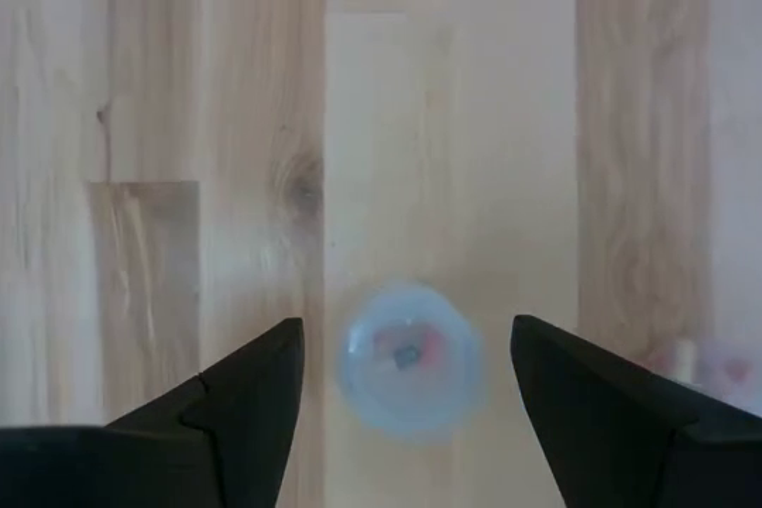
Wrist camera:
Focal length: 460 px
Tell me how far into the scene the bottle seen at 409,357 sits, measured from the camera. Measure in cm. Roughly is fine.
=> 16 cm
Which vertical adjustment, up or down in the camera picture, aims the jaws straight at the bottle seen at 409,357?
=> down
